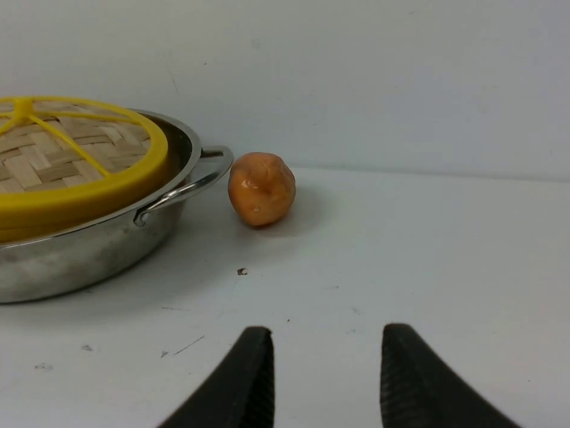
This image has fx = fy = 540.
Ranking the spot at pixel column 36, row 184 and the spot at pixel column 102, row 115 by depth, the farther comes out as the spot at pixel column 102, row 115.
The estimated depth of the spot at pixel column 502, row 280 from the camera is 38.7 cm.
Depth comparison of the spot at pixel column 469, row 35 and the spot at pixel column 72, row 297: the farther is the spot at pixel column 469, row 35.
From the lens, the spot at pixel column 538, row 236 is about 44.1 cm away.
